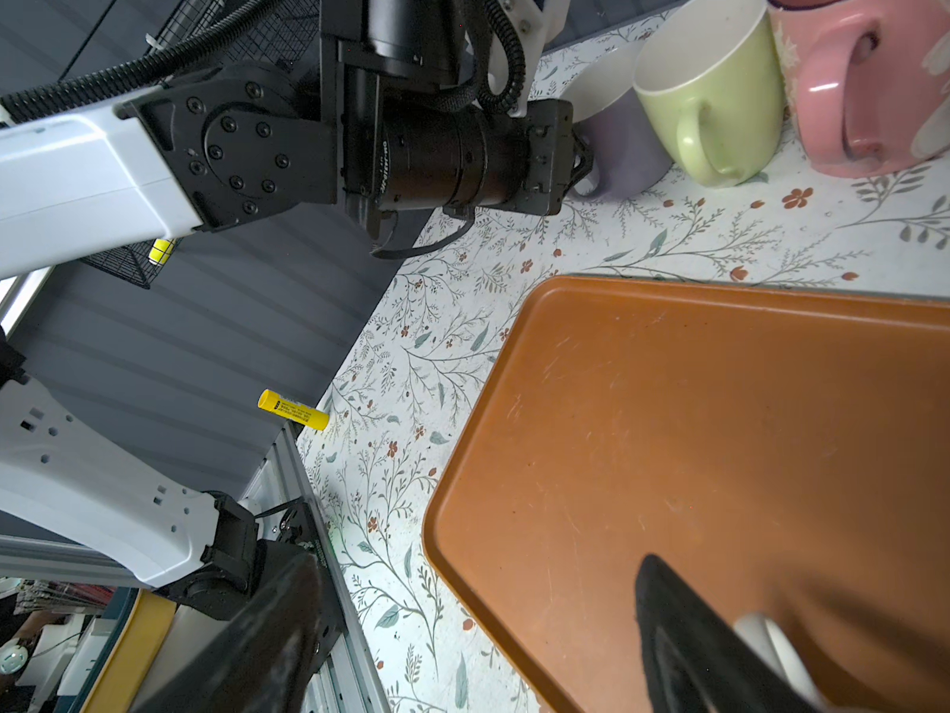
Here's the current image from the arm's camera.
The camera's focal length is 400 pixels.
sideways + vertical offset from gripper axis to the pink mug seen at (887,65) Answer: right 198 millimetres, then up 114 millimetres
How far left or right should I steer the arm to line up with the orange tray seen at (825,447)? Answer: right 183 millimetres
Approach-axis distance from fingertips to the orange tray seen at (825,447), please. Answer: about 99 millimetres
Still short of the pink mug seen at (887,65) after the jaws advance 200 millimetres straight ahead? Answer: no
